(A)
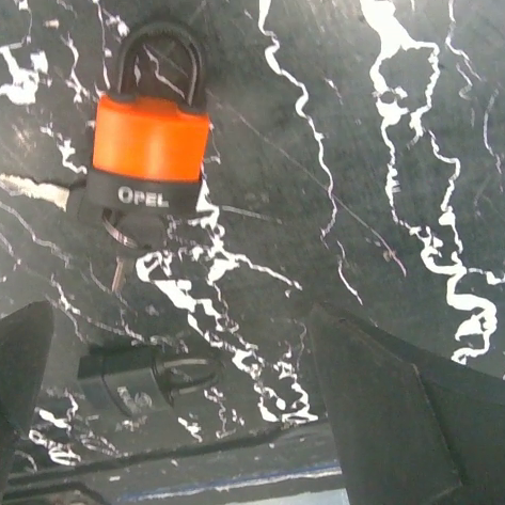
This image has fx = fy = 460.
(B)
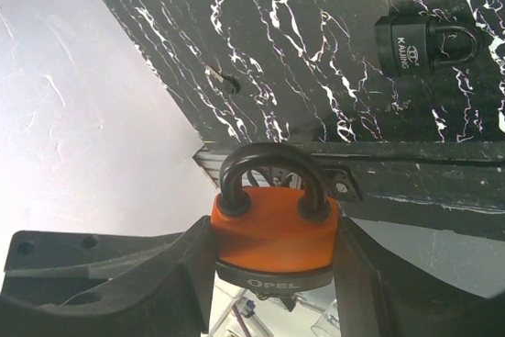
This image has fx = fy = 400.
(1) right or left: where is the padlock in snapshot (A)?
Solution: left
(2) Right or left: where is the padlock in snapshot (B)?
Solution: right
